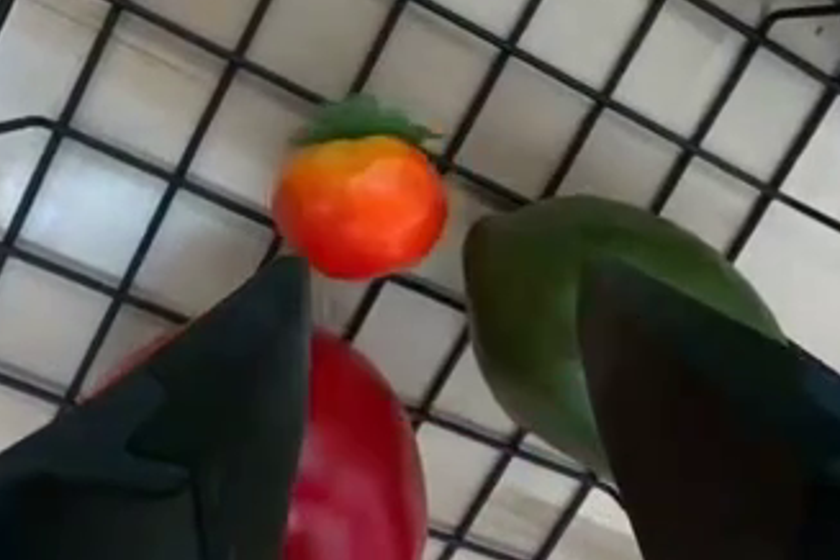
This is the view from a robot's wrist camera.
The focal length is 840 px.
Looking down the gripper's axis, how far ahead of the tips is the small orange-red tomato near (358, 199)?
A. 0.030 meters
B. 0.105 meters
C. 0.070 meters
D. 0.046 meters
D. 0.046 meters

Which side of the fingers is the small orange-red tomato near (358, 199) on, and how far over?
left by 0.015 meters

